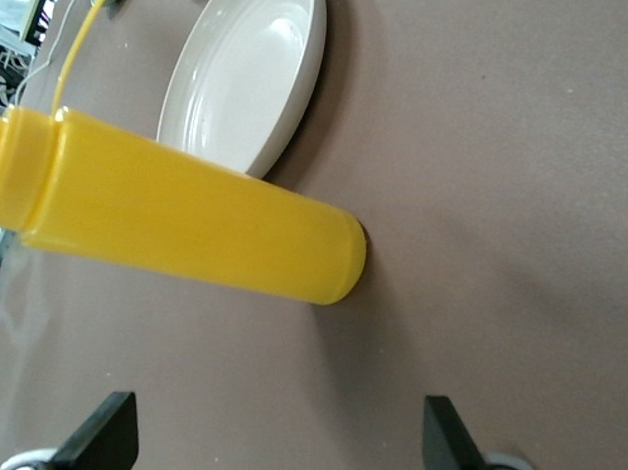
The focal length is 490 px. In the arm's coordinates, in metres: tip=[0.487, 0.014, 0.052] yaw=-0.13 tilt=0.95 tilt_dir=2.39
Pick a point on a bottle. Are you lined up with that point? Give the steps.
Bottle: at (85, 188)
Spot straight below the gripper: (384, 407)
Gap right in the image: about -0.006 m
Gap up in the image: about 0.061 m
Image right, in the arm's axes = (cos(yaw), sin(yaw)) = (cos(-0.13), sin(-0.13)) = (0.992, -0.130)
Image up, in the arm's axes = (-sin(yaw), cos(yaw)) = (0.130, 0.992)
Move = gap right * image right + gap up * image up = -0.006 * (0.992, -0.130) + 0.061 * (0.130, 0.992) = (0.002, 0.061) m
Target = tip + move = (0.487, 0.014) + (0.002, 0.061) = (0.489, 0.075) m
Distance to move = sqrt(0.002^2 + 0.061^2) = 0.061 m
Lined up (within 0.02 m)? 0.061 >= 0.02, so no
